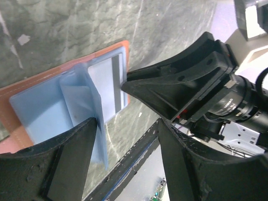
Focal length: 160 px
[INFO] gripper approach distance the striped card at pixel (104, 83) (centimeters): 5.9
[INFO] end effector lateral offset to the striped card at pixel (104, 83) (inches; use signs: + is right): -1.4
